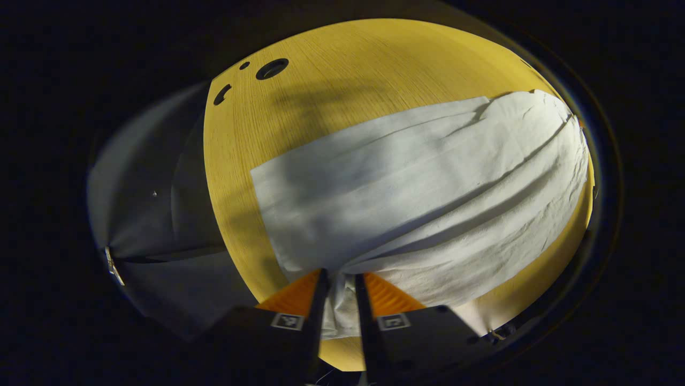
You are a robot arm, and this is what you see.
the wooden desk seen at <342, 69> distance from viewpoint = 145 mm
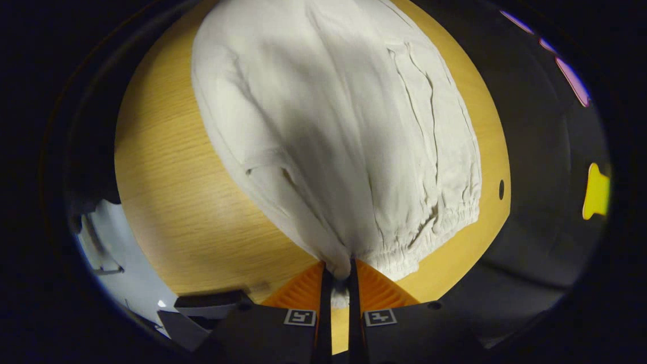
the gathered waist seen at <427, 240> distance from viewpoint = 167 mm
